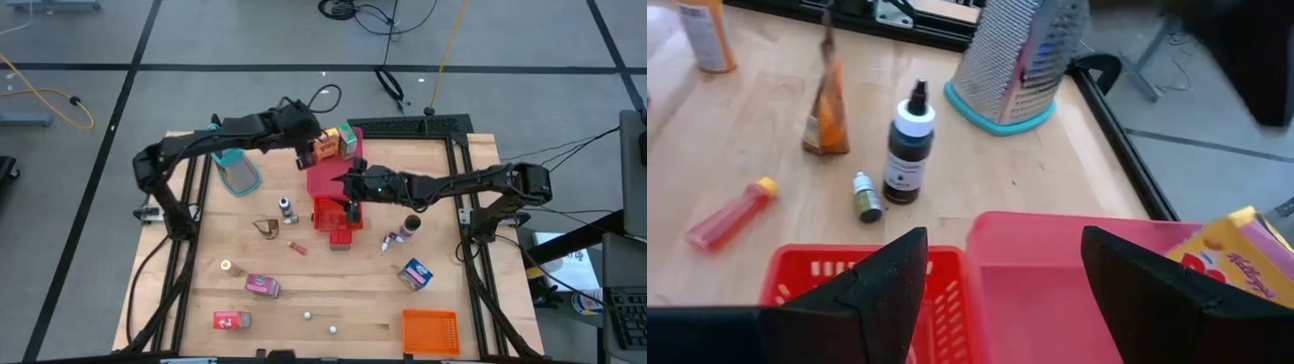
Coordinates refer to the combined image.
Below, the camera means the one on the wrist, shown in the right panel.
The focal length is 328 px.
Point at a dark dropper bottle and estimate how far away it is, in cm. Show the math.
Pixel: (908, 149)
Edges: (888, 137), (931, 146)
Apparent size = sqrt((931 - 888)**2 + (146 - 137)**2) = 44 px
Physical size ~ 3.4 cm
Distance from the camera = focal length * physical size / apparent size = 328 * 3.4 / 44 = 25.3 cm
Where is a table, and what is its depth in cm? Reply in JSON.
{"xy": [729, 132], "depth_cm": 29.6}
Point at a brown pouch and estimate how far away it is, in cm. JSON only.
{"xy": [826, 115], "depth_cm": 26.6}
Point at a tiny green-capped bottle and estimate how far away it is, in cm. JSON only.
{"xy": [863, 197], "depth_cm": 27.1}
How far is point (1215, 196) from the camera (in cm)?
204.7
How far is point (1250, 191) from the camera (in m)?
2.20
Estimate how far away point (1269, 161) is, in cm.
258.4
